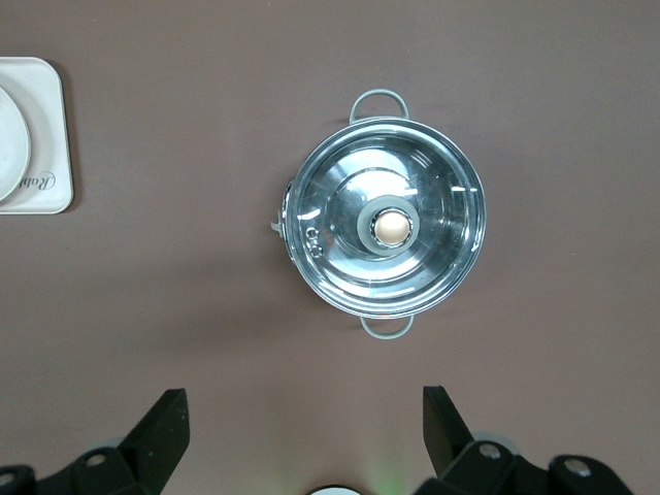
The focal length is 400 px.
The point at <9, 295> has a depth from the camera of 62.3 centimeters.
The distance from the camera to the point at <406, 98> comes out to 57.0 centimeters.
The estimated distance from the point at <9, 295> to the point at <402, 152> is 64.0 centimeters.
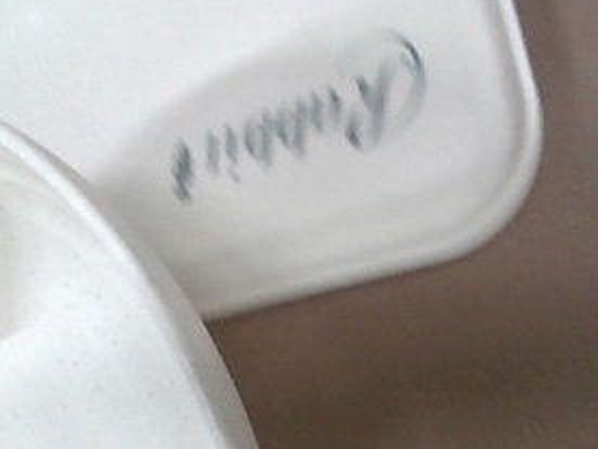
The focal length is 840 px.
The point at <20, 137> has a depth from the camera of 16.7 centimeters.
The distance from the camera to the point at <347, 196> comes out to 23.2 centimeters.
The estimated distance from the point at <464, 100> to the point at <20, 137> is 10.9 centimeters.
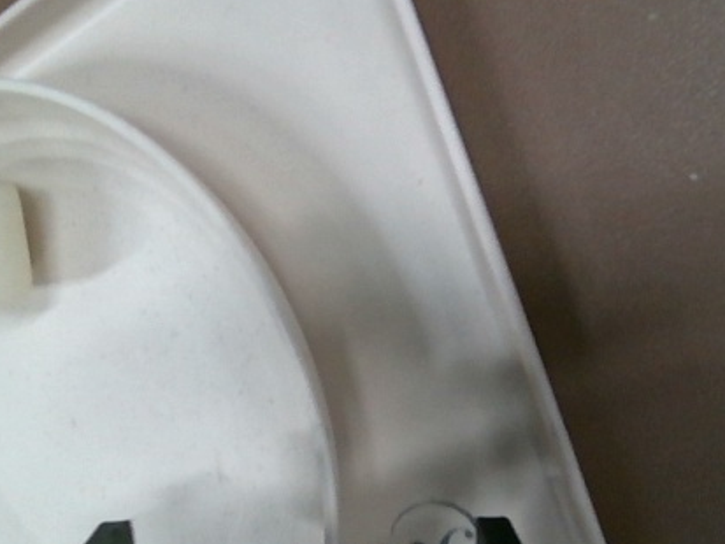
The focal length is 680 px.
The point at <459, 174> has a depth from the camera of 14.5 centimeters.
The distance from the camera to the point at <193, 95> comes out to 16.9 centimeters.
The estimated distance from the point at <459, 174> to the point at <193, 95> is 7.1 centimeters.
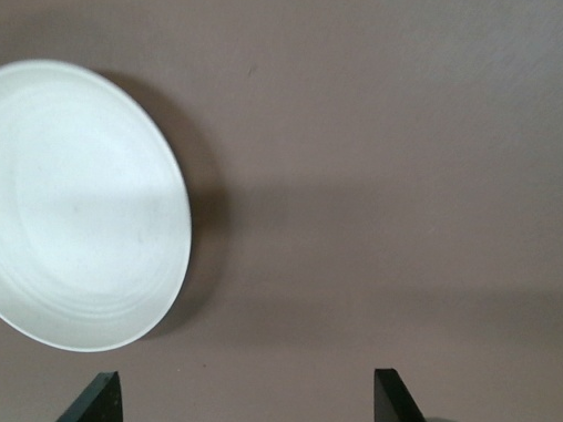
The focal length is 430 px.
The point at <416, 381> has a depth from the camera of 27.4 centimeters.
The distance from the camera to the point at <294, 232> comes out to 27.3 centimeters.
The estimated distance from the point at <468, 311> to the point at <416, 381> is 5.8 centimeters.
